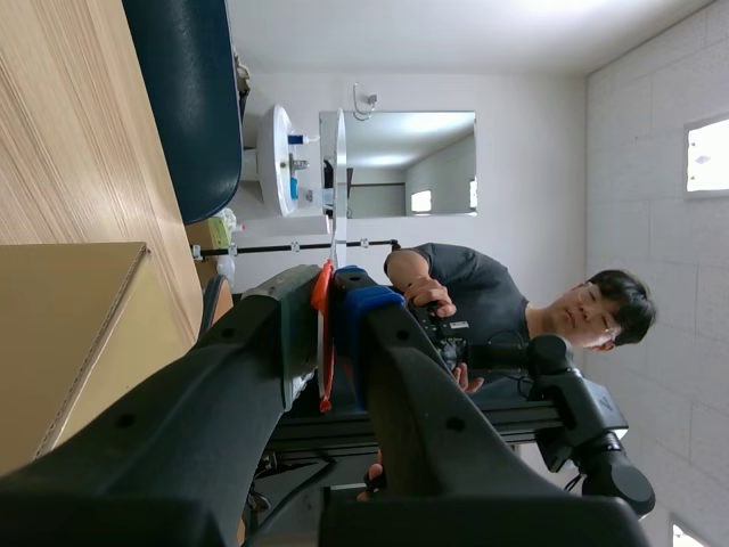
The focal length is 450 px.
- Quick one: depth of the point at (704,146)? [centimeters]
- 192.9 centimeters
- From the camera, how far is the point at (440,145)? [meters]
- 2.875 meters
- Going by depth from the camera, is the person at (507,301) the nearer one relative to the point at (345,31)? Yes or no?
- yes
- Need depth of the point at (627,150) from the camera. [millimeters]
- 2413 millimeters
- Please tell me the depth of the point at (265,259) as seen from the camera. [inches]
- 92.6 inches
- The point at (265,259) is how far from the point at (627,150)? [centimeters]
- 204.2 centimeters
